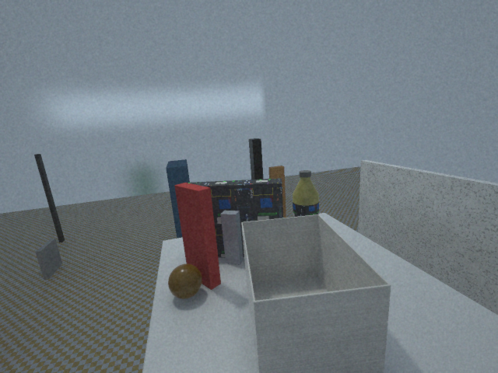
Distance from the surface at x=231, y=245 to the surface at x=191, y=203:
6.5 inches
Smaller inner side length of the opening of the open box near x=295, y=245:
6.0 inches
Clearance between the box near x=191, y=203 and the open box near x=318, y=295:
2.2 inches
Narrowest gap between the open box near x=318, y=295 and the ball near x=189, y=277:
3.5 inches
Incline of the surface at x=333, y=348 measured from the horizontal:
90 deg
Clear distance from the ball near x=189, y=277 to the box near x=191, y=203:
0.3 inches
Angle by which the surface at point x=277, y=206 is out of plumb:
0 deg
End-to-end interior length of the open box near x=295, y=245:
8.9 inches
